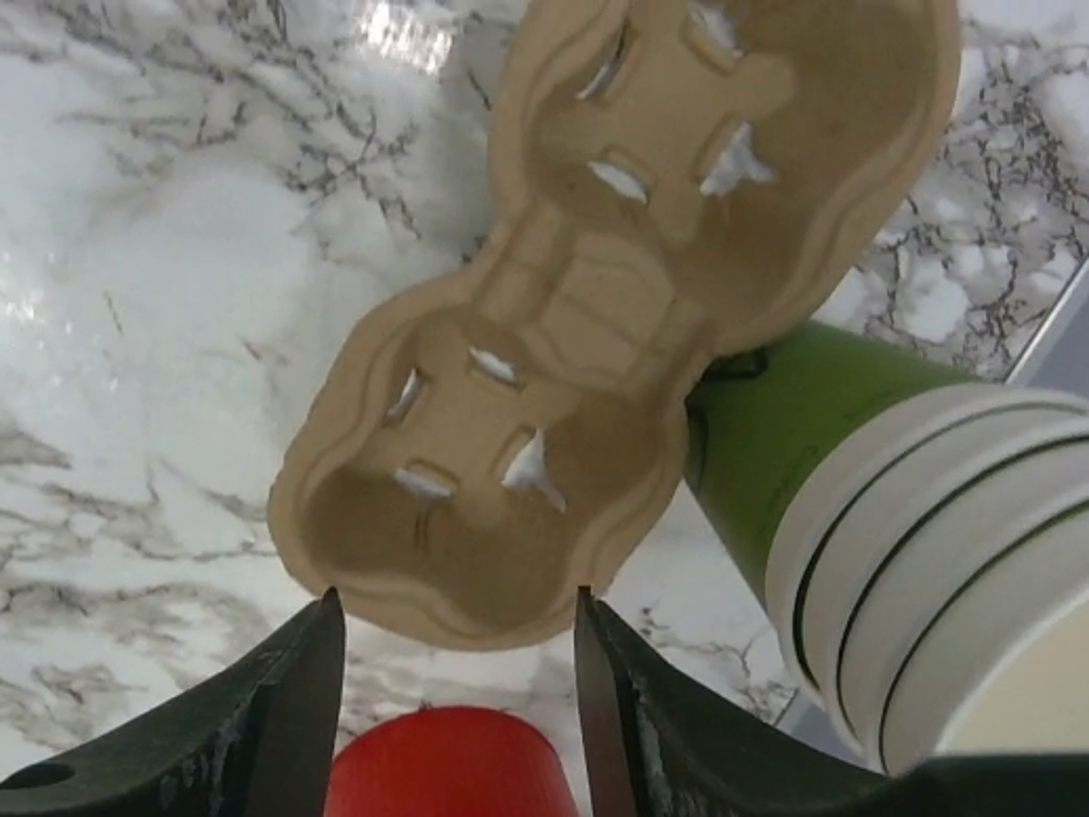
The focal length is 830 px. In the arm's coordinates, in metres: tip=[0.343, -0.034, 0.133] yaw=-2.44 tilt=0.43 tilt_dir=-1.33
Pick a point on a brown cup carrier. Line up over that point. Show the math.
Brown cup carrier: pixel (699, 162)
Going straight down, the gripper lands at: (392, 396)
Error right in the picture ≈ 0.092 m
Error up in the picture ≈ 0.064 m
Picture right, in the arm's axes = (cos(yaw), sin(yaw)) = (cos(-2.44), sin(-2.44)) = (-0.764, -0.645)
Picture up, in the arm's axes = (-sin(yaw), cos(yaw)) = (0.645, -0.764)
Move = error right × picture right + error up × picture up = 0.092 × (-0.764, -0.645) + 0.064 × (0.645, -0.764) = (-0.029, -0.108) m
Target = tip + move = (0.343, -0.034) + (-0.029, -0.108) = (0.314, -0.142) m
Distance to move = √((-0.029)² + (-0.108)²) = 0.112 m
Lined up to begin with (within 0.02 m)? 0.112 ≥ 0.02, so no
